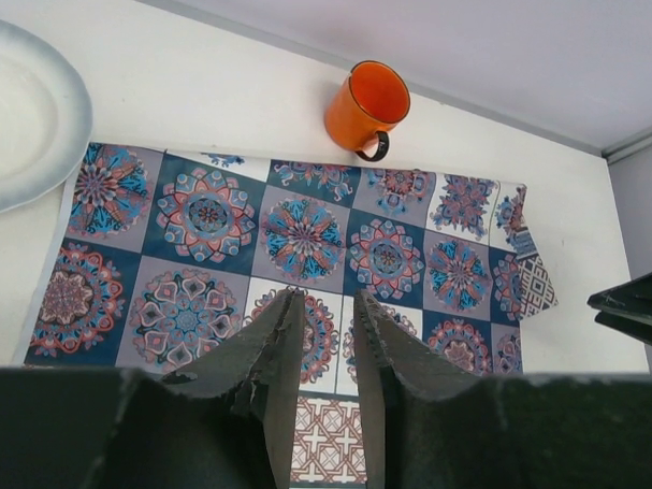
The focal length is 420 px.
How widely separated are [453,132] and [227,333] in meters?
0.48

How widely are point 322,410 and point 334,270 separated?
16.2 centimetres

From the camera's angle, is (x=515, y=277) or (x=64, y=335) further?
(x=515, y=277)

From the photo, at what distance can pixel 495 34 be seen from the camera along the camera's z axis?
59.2cm

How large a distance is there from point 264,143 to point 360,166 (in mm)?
136

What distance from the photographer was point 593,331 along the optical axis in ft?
2.20

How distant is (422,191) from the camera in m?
0.59

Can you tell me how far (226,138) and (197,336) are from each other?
23.9 cm

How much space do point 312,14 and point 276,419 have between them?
1.953 ft

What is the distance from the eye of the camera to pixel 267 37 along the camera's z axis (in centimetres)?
58.9

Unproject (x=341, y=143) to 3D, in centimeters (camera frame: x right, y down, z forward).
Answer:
(2.0, -13.6, 56.7)

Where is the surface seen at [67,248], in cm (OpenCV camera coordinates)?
(-25.4, 0.4, 41.1)

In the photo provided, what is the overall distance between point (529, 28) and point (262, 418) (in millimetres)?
674

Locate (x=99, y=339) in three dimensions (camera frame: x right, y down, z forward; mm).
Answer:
(-217, 90, 400)

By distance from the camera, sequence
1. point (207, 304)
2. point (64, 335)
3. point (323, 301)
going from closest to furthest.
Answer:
point (64, 335) → point (207, 304) → point (323, 301)

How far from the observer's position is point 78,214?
42.4 centimetres

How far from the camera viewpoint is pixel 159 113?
0.49m

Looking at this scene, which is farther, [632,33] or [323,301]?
[632,33]

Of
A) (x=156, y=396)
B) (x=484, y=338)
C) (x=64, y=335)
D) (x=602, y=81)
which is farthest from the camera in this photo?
(x=602, y=81)

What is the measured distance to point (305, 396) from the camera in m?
0.46

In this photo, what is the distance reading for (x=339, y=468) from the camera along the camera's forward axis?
453 mm

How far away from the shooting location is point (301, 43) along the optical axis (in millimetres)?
608

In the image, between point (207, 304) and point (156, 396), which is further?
point (207, 304)
